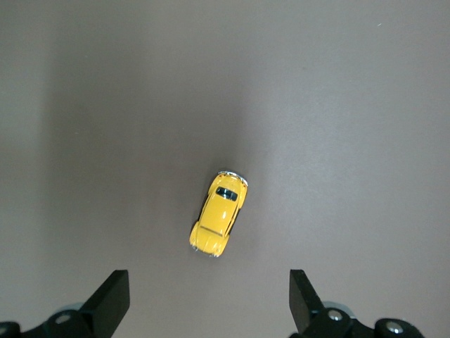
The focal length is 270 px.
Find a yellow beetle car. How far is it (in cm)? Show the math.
Pixel: (227, 193)
Endpoints: (203, 251), (235, 173)
Apparent size = √((235 - 203)² + (251 - 173)²) = 84 px
Real size ≈ 10.5 cm
Depth = focal length × real size / apparent size = 270 × 10.5 / 84 = 33.8 cm
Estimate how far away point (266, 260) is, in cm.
35.8
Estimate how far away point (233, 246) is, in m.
0.362
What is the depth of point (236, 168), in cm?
35.1
